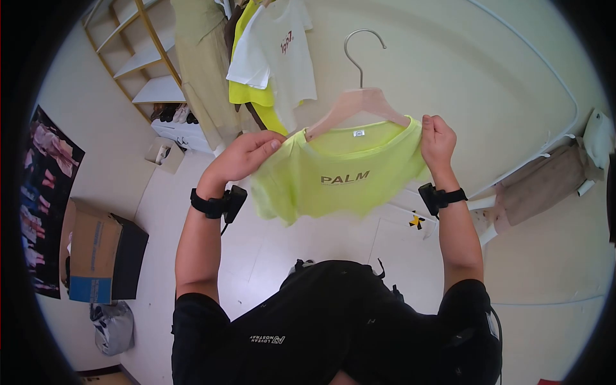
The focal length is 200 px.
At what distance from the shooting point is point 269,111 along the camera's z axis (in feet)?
2.397

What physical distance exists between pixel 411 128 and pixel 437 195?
0.142m

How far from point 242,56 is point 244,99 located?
0.189 meters

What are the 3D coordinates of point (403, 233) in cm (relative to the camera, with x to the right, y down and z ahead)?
(63.8, 27.1, 144.3)

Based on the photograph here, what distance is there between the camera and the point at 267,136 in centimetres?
30.5

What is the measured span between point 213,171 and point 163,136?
1883mm

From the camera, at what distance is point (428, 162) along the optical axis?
0.334 metres

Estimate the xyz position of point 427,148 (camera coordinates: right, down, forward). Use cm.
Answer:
(19.2, -9.1, 31.5)

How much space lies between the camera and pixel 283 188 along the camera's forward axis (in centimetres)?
40.3

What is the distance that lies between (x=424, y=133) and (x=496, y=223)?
1.278 meters

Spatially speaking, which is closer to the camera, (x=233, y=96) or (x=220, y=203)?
(x=220, y=203)

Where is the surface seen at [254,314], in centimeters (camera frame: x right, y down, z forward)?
(-10.9, 18.9, 26.9)

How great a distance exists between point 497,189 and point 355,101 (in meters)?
1.540

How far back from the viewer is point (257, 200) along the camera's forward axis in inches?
16.65

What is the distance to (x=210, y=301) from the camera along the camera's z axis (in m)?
0.254

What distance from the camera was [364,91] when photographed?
242mm

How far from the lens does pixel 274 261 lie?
53.63 inches

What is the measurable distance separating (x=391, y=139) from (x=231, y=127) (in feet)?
3.253

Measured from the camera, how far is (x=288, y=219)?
0.476 metres
